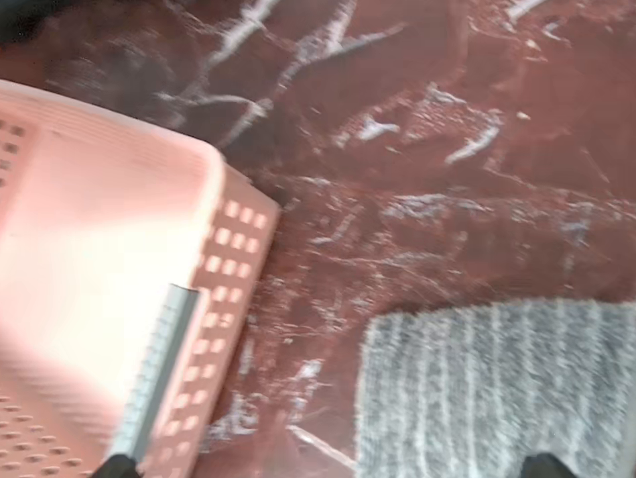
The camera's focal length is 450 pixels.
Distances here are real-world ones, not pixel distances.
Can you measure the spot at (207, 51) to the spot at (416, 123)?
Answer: 12.1 centimetres
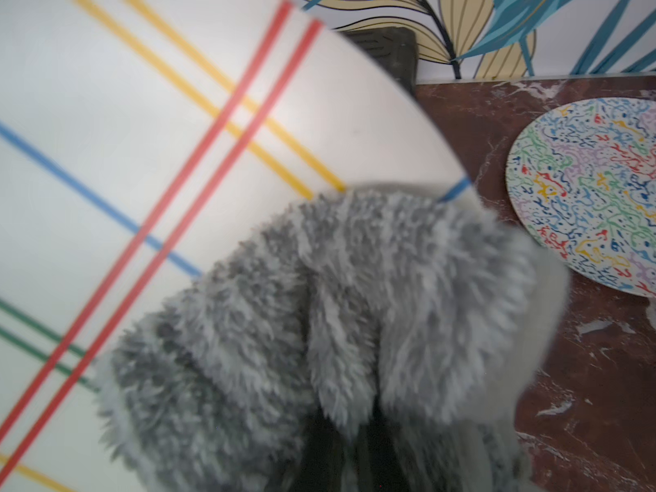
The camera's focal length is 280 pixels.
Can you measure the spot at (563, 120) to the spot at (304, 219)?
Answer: 44.7 centimetres
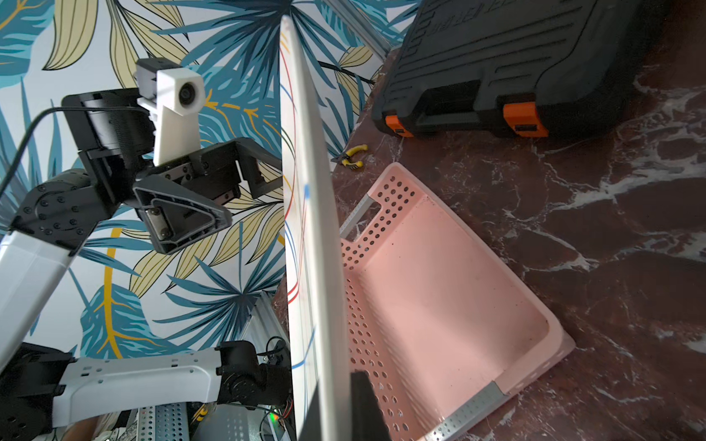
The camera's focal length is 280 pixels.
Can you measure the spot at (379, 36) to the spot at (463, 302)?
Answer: 71.2 centimetres
